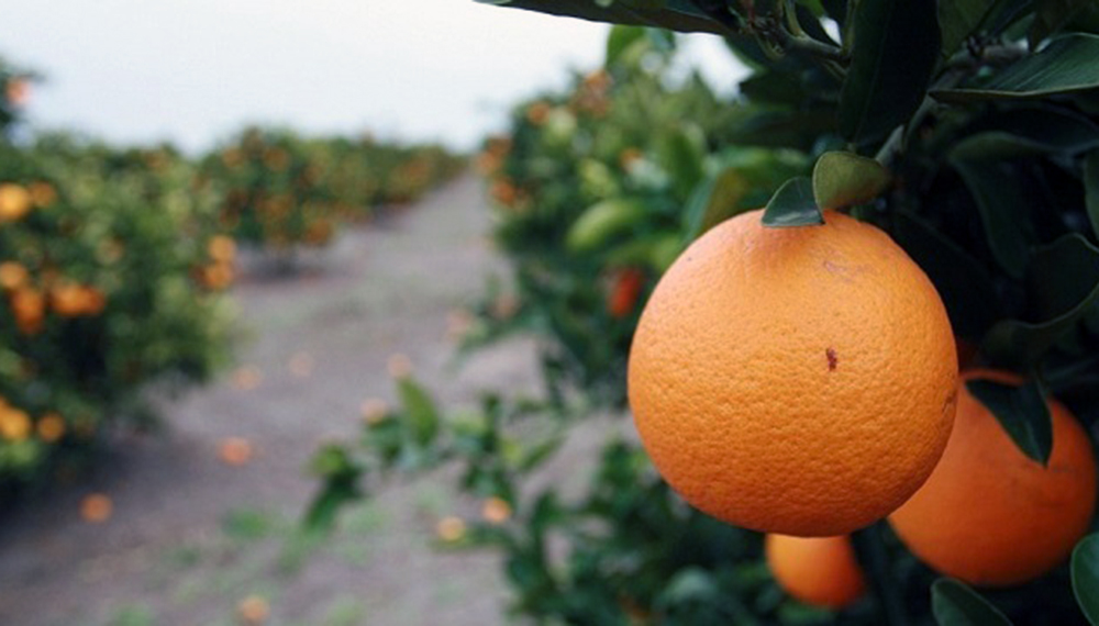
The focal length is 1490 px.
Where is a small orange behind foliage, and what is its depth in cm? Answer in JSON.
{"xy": [816, 569], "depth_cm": 94.8}
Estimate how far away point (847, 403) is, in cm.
67.5
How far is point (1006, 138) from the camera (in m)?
0.775
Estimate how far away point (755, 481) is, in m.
0.686
